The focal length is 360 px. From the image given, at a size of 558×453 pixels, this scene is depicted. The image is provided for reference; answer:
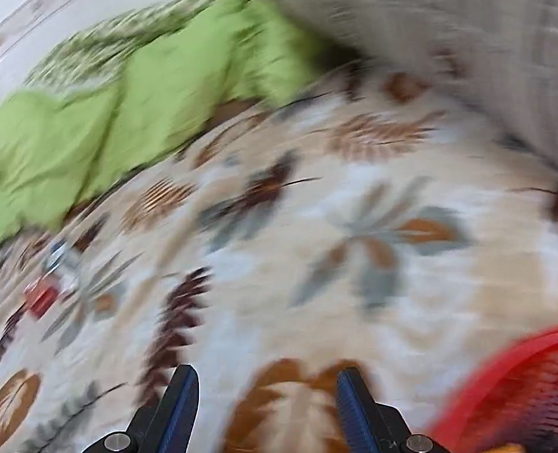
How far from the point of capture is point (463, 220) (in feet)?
0.903

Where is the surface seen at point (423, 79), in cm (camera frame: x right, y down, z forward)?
(21.8, -23.0, 47.8)

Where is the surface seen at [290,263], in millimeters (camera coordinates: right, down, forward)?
(11, 32, 316)

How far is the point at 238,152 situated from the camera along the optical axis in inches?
20.08

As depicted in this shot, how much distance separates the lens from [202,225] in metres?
0.428

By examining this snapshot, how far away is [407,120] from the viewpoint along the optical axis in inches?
17.60

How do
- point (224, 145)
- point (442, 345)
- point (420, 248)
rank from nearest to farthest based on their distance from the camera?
point (442, 345)
point (420, 248)
point (224, 145)

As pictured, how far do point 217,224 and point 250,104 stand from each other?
16.93 inches

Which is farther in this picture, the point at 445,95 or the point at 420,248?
the point at 445,95

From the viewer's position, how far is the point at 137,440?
0.069 metres

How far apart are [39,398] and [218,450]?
0.250 metres

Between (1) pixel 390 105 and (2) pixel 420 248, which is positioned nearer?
(2) pixel 420 248

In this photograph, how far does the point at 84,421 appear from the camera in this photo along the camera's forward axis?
254mm

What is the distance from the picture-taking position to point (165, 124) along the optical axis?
0.681 meters

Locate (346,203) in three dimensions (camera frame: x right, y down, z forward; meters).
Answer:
(0.068, -0.024, 0.356)

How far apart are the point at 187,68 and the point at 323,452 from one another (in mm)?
697

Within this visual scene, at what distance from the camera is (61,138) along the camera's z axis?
0.652 meters

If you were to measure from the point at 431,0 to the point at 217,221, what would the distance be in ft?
1.214

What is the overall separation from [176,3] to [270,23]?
0.281 metres

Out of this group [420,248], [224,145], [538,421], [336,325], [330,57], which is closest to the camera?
[538,421]

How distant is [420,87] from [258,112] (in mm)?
309

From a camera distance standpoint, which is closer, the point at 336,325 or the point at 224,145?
the point at 336,325

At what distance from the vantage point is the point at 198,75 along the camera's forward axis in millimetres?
661
